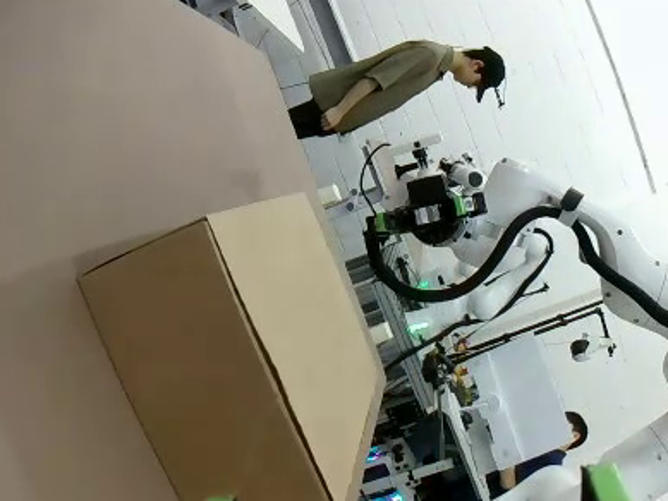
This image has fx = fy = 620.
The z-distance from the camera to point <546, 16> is 3770 millimeters.
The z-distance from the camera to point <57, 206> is 324 millimeters.
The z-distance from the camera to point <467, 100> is 3957 millimeters.
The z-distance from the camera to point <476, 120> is 3964 millimeters.
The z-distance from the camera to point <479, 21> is 3867 millimeters.
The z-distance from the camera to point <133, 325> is 319 millimeters.
